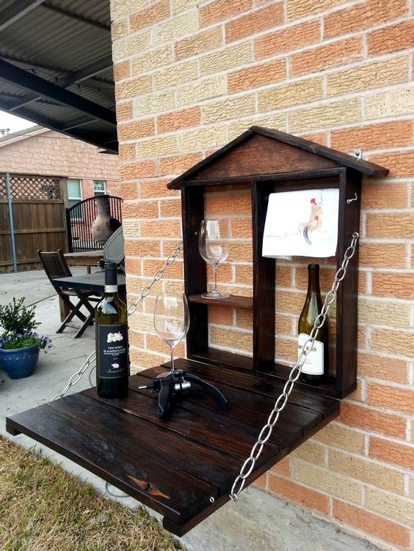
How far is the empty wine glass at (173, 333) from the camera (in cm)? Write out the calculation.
Edges: (171, 295), (171, 371)
True span ≈ 23.3 cm
Span in pixels = 371 - 295 = 76 px
Focal length ≈ 450 px
Distance = focal length × true span / span in pixels = 450 × 23.3 / 76 = 138.0 cm
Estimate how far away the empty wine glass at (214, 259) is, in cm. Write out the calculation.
Edges: (214, 220), (214, 299)
True span ≈ 28.3 cm
Span in pixels = 299 - 220 = 79 px
Distance = focal length × true span / span in pixels = 450 × 28.3 / 79 = 161.2 cm
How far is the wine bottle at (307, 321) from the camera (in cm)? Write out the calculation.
Edges: (313, 264), (312, 382)
True span ≈ 37.0 cm
Span in pixels = √((313 - 312)² + (382 - 264)²) = 118 px
Distance = focal length × true span / span in pixels = 450 × 37.0 / 118 = 141.1 cm
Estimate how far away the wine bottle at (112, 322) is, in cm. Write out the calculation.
Edges: (112, 263), (112, 398)
True span ≈ 38.5 cm
Span in pixels = 398 - 263 = 135 px
Distance = focal length × true span / span in pixels = 450 × 38.5 / 135 = 128.3 cm
